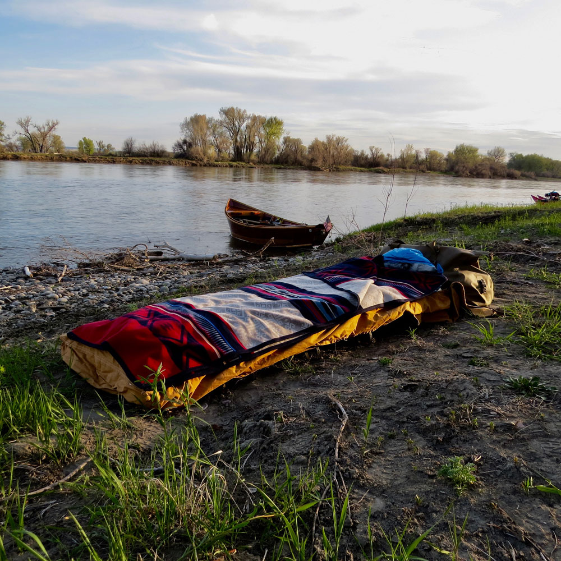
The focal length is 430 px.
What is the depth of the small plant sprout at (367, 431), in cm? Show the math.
Opposite edges: (371, 405), (362, 457)
Real span: about 26.6 cm
Apparent span = sqrt((371 - 362)^2 + (457 - 405)^2) = 53 px
Distance from the camera = focal length * real span / apparent span = 430 * 26.6 / 53 = 215.8 cm
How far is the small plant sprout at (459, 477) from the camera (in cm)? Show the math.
Opposite edges: (446, 461), (473, 485)
Real span: about 16.1 cm
Apparent span = sqrt((473 - 446)^2 + (485 - 461)^2) = 36 px
Distance from the camera = focal length * real span / apparent span = 430 * 16.1 / 36 = 192.3 cm
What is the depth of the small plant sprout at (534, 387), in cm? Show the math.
Opposite edges: (507, 385), (555, 388)
Real span: about 28.8 cm
Apparent span = sqrt((555 - 507)^2 + (388 - 385)^2) = 48 px
Distance from the camera = focal length * real span / apparent span = 430 * 28.8 / 48 = 258.0 cm
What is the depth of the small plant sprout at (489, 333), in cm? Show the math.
Opposite edges: (474, 334), (514, 334)
Real span: about 31.1 cm
Apparent span = 514 - 474 = 40 px
Distance from the camera = focal length * real span / apparent span = 430 * 31.1 / 40 = 334.3 cm
